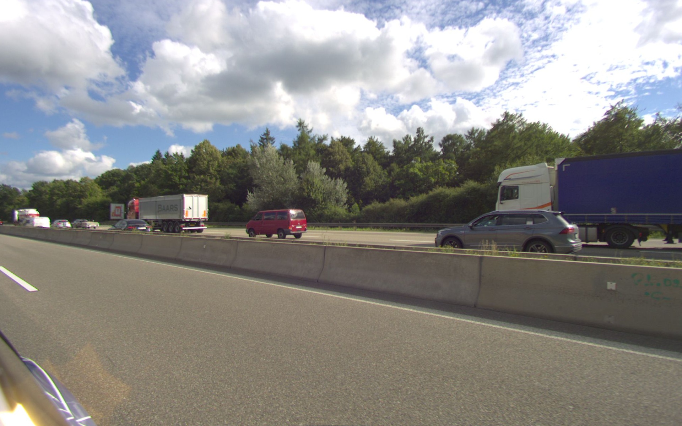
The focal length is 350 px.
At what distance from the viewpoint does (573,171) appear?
1646 centimetres

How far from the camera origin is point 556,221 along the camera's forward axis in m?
10.8

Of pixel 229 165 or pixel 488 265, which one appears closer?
pixel 488 265

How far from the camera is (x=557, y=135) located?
2052 inches

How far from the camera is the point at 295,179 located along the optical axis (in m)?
52.1

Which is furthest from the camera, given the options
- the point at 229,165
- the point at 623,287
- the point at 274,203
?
the point at 229,165

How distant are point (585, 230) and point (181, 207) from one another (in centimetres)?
3191

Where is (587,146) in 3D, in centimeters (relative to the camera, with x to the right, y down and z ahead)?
(3496, -887, 4914)

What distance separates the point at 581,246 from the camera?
33.9 feet

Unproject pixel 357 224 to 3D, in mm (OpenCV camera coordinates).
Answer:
(2571, 1501, 42797)

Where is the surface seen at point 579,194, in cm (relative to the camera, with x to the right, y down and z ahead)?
(1109, -78, 1609)

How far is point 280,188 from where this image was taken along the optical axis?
5129cm

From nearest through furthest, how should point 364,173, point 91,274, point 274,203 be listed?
1. point 91,274
2. point 274,203
3. point 364,173

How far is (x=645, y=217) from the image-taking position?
14.6 meters

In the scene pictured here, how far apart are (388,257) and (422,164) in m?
55.3

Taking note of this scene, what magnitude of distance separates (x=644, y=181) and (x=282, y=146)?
55.4 metres

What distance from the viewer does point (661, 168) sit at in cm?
1431

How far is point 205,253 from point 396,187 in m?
45.8

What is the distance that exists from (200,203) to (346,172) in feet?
104

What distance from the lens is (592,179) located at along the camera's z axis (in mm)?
15804

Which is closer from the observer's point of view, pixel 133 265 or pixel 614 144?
pixel 133 265

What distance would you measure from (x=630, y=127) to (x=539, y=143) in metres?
12.1

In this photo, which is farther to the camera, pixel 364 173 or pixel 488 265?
pixel 364 173
